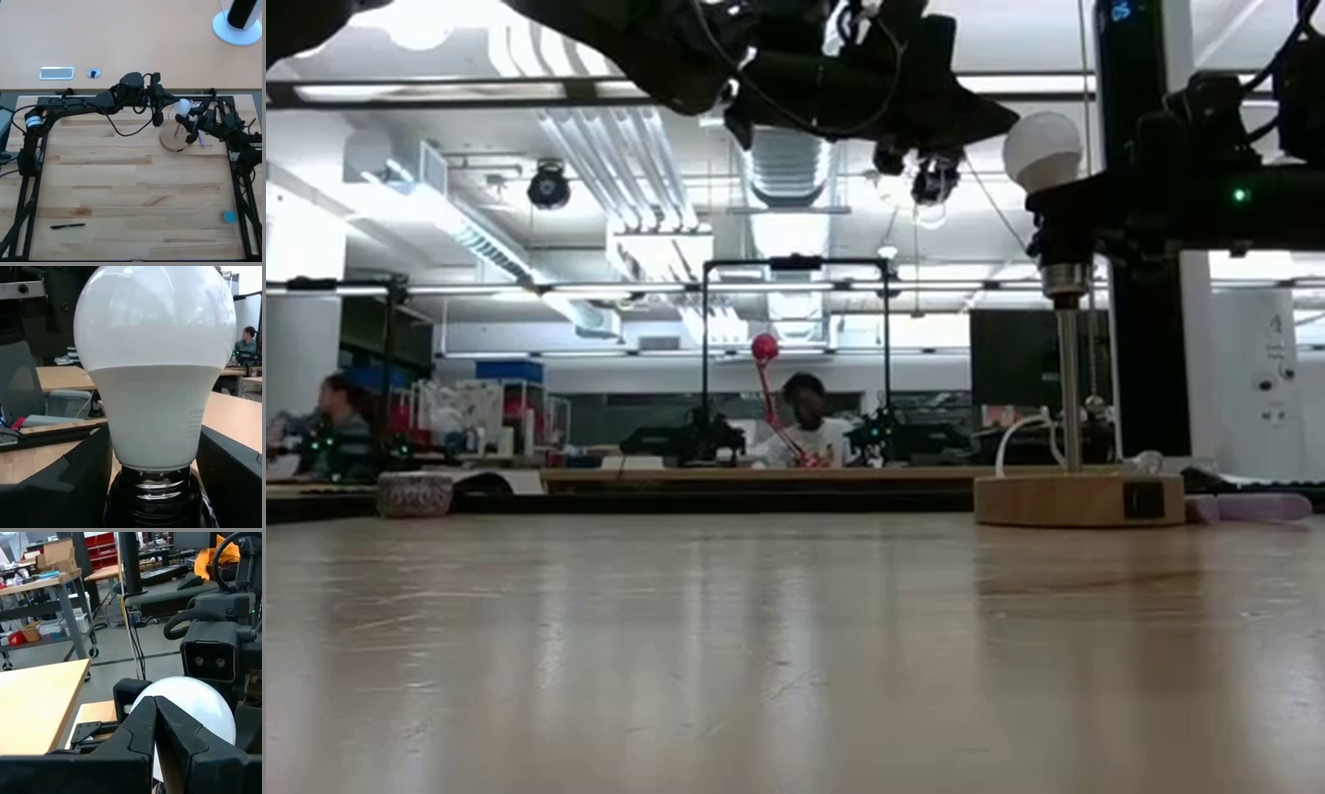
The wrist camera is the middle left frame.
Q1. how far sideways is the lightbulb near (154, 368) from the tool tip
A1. 0.005m left

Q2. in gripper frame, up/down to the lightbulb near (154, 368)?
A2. 0.038m up

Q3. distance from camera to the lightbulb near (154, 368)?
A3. 0.072m

